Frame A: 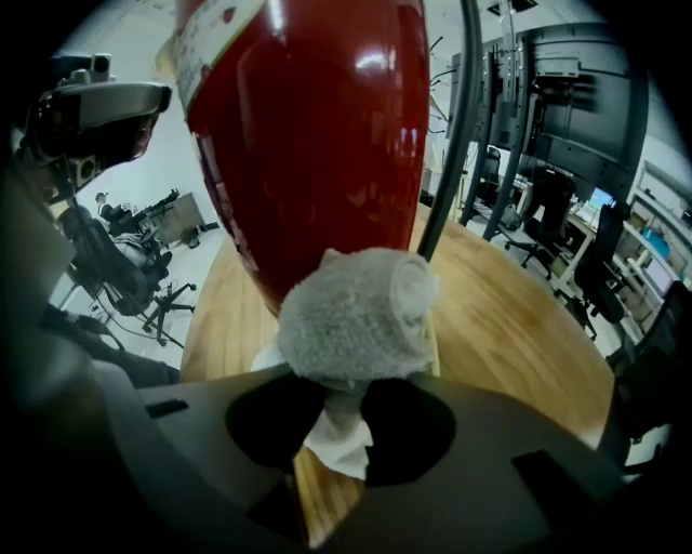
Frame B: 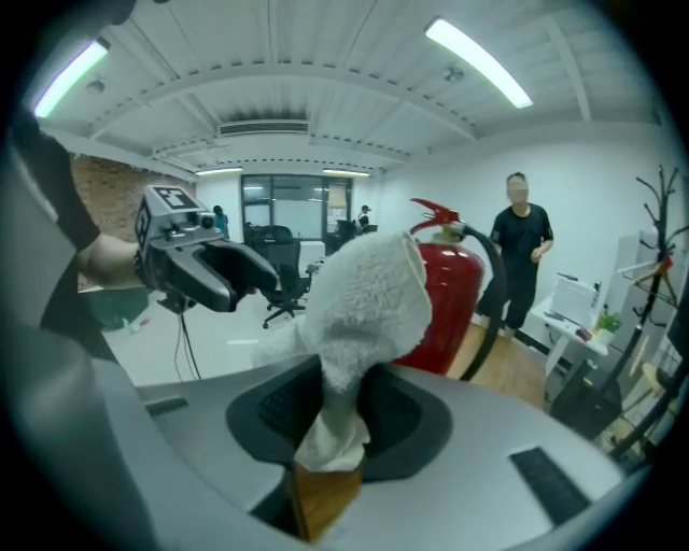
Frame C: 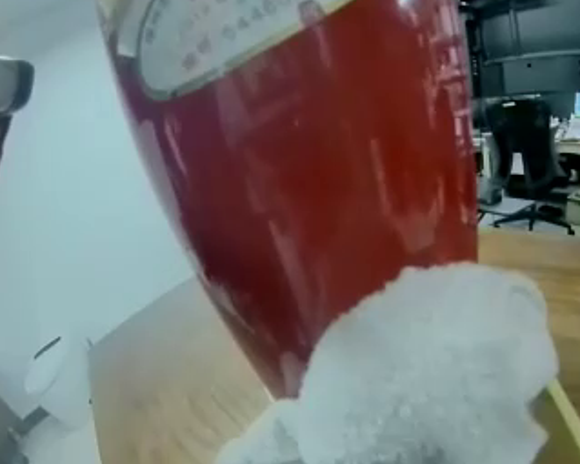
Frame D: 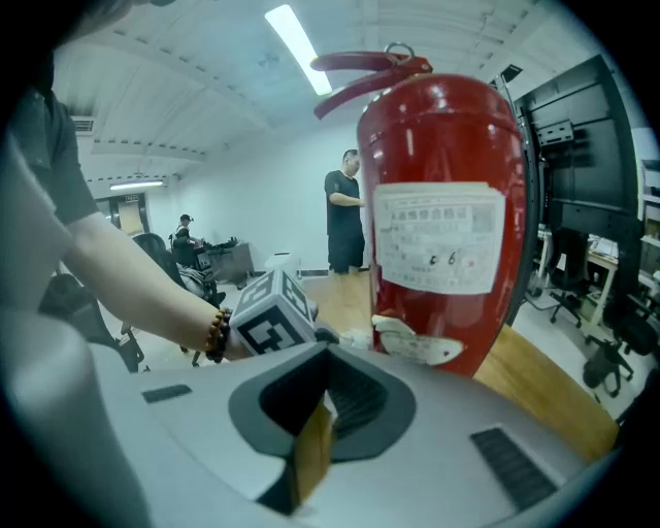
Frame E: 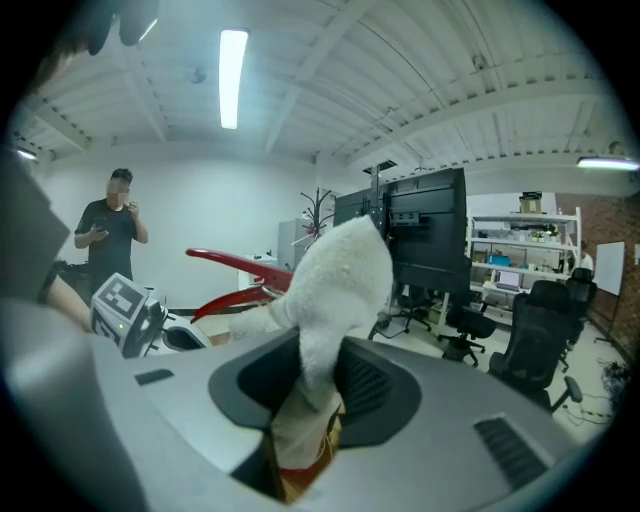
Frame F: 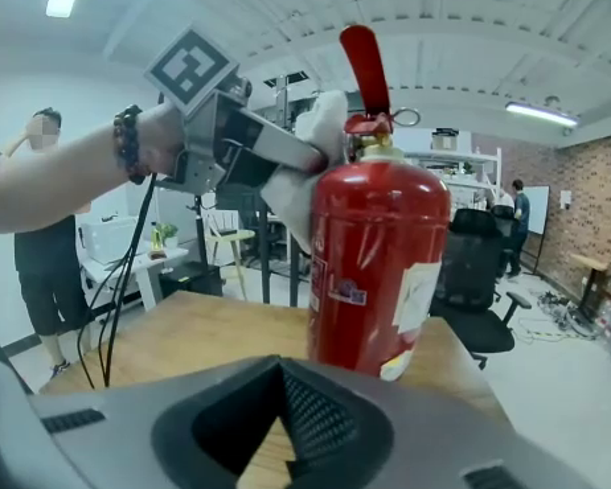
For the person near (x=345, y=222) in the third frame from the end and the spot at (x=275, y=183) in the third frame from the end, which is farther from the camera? spot at (x=275, y=183) in the third frame from the end
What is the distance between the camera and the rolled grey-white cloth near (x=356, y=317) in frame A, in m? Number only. 0.072
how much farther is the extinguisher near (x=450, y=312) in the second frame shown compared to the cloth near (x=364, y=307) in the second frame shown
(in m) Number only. 0.112
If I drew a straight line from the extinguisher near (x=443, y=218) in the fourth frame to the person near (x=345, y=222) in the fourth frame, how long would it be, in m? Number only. 1.332
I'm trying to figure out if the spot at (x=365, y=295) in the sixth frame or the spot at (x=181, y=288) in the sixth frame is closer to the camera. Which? spot at (x=365, y=295) in the sixth frame
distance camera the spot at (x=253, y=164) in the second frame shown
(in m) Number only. 3.752
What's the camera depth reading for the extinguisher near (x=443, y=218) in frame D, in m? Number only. 0.063
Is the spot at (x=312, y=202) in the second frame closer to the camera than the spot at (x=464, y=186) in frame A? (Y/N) N
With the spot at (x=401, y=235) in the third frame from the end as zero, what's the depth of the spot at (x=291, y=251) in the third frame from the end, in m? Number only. 2.714
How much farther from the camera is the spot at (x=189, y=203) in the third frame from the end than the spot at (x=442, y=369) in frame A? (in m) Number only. 2.856
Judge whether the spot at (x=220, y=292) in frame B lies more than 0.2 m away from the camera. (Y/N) N
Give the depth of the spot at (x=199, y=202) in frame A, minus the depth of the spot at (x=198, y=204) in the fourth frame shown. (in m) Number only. -0.873
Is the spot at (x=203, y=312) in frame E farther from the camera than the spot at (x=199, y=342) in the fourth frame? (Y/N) N
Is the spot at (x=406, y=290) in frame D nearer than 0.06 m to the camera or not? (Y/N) N
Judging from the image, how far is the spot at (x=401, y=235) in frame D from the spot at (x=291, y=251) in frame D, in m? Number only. 2.815
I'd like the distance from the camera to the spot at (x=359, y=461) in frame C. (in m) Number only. 0.053
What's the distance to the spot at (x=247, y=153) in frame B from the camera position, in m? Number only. 3.094
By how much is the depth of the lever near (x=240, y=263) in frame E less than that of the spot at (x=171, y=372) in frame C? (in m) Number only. 0.190
